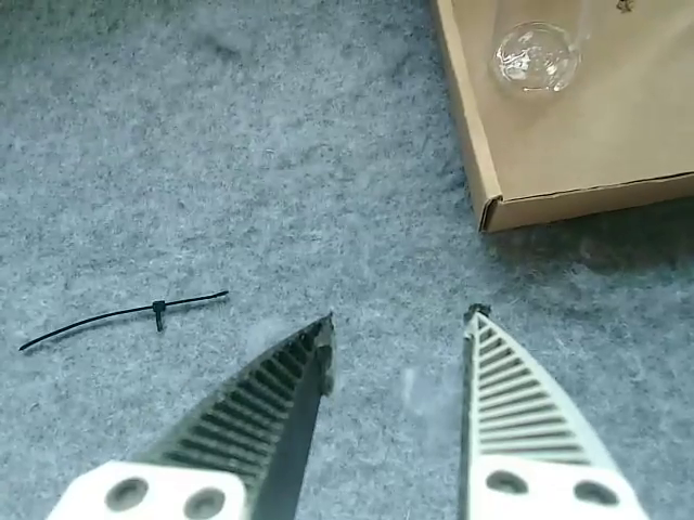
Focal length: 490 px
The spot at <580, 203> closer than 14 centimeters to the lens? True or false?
false
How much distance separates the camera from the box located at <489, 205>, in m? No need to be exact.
Roughly 0.17 meters.
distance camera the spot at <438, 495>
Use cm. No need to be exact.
The spot at <438, 495> sits about 19 centimeters away.
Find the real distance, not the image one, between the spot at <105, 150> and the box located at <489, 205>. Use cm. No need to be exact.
approx 20 centimeters
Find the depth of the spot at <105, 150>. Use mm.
255 millimeters or so.
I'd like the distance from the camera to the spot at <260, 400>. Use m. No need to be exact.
The spot at <260, 400> sits about 0.10 meters away.
